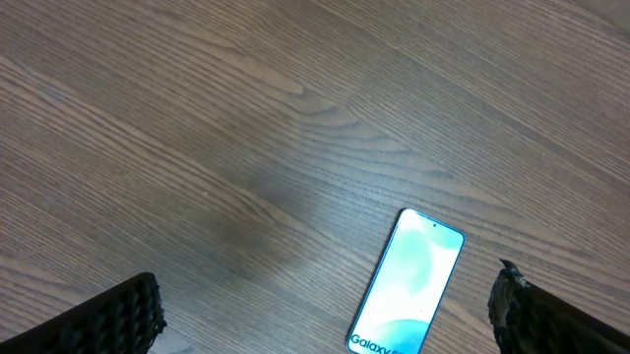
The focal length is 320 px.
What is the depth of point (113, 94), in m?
0.319
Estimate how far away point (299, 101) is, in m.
0.336
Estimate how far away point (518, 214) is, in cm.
35.5
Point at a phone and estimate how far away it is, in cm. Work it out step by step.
Location: (420, 255)
Endpoints: (374, 277), (438, 304)
Apparent span = √((438 - 374)² + (304 - 277)²) = 69 px
Actual span ≈ 7.5 cm
Distance from the camera = focal length × actual span / apparent span = 320 × 7.5 / 69 = 34.8 cm
